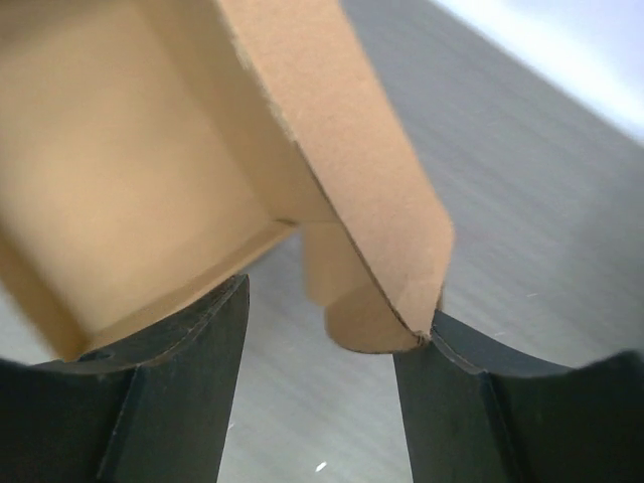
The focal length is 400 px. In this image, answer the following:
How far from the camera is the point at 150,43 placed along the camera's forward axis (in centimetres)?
31.8

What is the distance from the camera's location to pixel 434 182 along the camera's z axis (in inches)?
16.31

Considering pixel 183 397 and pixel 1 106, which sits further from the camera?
pixel 1 106

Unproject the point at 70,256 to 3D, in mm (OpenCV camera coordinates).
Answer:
(-205, 12, 317)

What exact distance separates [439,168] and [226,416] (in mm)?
362

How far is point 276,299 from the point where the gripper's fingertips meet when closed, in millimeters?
209

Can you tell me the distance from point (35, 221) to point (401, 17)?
1.461 feet

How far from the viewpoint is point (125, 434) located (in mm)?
61

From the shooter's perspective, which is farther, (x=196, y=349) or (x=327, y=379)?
(x=327, y=379)

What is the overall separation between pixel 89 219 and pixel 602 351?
0.489m

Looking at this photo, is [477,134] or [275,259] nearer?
[275,259]

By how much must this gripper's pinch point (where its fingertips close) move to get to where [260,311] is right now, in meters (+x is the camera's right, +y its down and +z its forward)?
(-0.053, 0.044, 0.197)

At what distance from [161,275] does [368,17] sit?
37.7 cm

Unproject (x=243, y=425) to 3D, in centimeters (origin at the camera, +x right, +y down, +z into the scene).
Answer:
(-6.5, 14.9, 31.7)

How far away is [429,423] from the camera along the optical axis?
3.62 inches

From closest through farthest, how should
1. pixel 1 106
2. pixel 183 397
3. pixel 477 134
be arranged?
pixel 183 397, pixel 1 106, pixel 477 134

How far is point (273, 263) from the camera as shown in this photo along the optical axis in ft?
1.184

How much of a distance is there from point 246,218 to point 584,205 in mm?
371

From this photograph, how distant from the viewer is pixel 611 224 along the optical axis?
435 mm

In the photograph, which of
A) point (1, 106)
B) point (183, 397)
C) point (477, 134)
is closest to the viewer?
point (183, 397)

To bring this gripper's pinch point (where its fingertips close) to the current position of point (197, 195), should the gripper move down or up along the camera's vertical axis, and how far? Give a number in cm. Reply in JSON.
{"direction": "up", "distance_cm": 5.7}

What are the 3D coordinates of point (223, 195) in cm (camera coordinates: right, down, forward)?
(-8.7, -4.0, 34.5)

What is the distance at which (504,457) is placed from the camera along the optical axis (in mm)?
61

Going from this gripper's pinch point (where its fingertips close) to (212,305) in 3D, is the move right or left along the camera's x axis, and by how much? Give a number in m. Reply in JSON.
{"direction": "left", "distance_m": 0.029}

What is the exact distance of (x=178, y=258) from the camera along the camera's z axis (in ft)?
1.104

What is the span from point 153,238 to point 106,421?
0.298 metres

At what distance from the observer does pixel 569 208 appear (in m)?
0.432
